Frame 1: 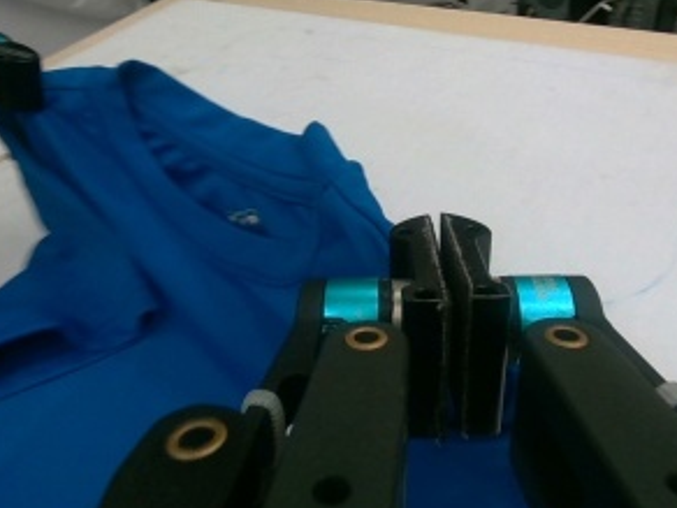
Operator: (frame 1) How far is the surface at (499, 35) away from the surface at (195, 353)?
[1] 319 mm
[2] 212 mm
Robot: 1
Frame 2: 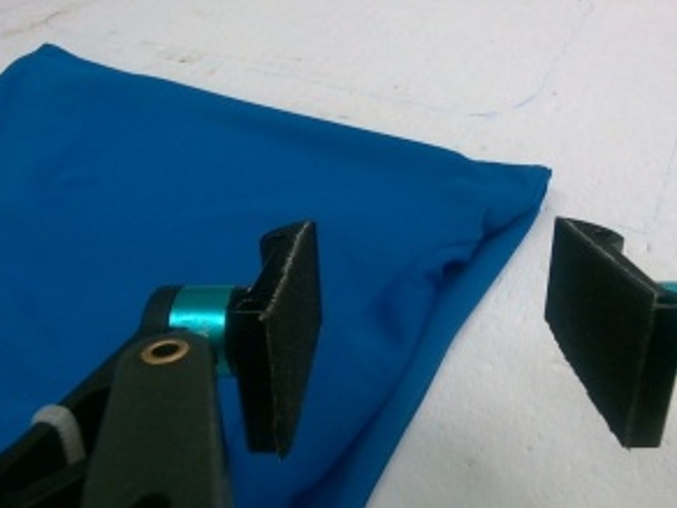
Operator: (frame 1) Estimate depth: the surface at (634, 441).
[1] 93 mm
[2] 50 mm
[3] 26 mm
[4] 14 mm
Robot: 2
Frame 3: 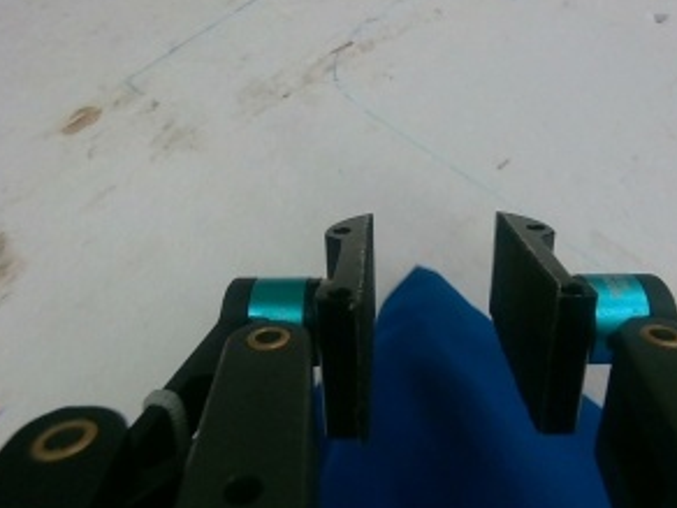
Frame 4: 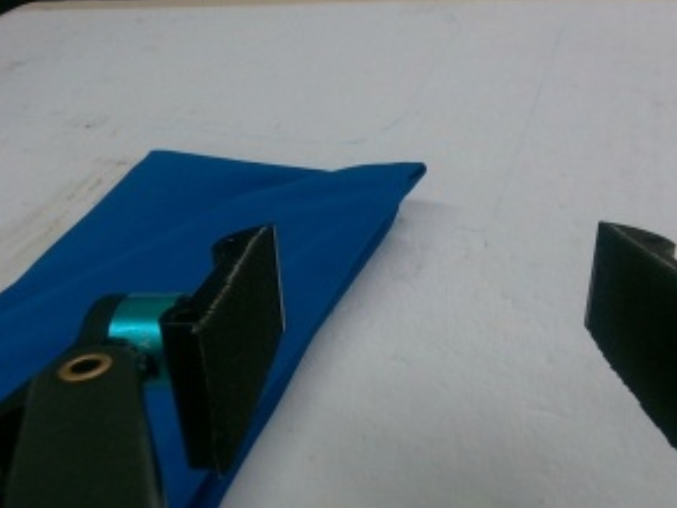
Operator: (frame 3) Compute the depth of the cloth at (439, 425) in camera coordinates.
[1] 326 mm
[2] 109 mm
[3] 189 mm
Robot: 2
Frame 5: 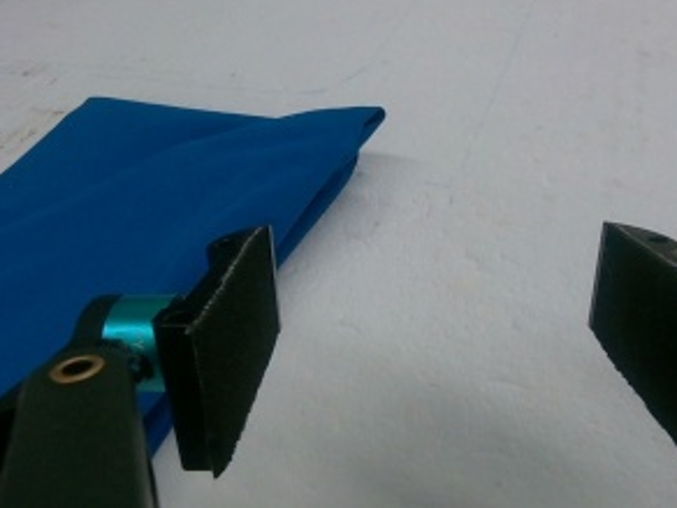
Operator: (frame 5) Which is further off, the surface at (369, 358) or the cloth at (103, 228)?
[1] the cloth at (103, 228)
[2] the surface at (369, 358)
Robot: 1
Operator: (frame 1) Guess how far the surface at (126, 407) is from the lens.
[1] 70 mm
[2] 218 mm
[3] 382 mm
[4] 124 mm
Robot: 2
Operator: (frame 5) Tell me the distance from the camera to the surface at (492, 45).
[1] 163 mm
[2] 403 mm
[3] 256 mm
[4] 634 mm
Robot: 3
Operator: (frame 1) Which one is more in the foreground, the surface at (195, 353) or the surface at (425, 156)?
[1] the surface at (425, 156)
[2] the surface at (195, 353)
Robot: 2
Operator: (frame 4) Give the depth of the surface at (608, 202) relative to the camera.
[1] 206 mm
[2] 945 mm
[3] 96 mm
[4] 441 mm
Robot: 1
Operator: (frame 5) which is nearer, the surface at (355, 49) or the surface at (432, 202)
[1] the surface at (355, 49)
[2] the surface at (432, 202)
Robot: 2
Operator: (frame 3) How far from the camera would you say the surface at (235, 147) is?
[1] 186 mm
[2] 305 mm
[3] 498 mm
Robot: 1
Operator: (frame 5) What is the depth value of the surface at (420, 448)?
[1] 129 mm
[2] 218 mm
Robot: 1
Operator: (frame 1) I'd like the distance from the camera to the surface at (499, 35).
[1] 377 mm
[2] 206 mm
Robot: 1
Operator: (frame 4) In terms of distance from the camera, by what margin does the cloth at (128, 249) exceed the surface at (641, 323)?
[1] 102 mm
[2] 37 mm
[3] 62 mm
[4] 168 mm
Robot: 4
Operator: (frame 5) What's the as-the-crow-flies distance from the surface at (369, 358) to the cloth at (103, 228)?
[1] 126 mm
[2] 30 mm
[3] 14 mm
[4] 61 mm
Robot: 1
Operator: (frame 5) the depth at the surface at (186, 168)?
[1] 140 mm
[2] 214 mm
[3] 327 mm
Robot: 2
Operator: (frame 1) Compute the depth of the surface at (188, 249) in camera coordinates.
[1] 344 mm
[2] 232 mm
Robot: 2
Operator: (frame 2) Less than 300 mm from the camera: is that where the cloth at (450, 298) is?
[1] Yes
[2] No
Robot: 1
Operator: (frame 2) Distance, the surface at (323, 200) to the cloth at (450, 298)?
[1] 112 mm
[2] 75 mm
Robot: 2
